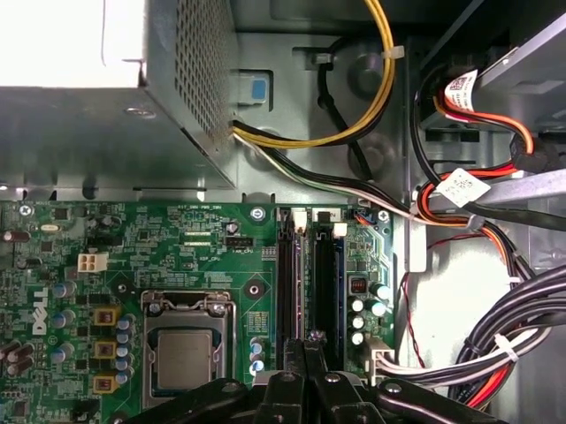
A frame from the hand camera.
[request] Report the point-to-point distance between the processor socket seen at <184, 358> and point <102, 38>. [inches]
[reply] roughly 6.8 inches
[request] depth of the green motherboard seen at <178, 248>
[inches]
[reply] roughly 7.9 inches
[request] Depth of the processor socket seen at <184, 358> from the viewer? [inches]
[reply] roughly 7.6 inches
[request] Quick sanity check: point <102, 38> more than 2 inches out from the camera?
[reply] yes
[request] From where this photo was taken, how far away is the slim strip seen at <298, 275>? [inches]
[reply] roughly 7.7 inches
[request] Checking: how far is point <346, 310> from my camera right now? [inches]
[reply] roughly 7.4 inches
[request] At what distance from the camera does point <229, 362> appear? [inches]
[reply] roughly 7.7 inches
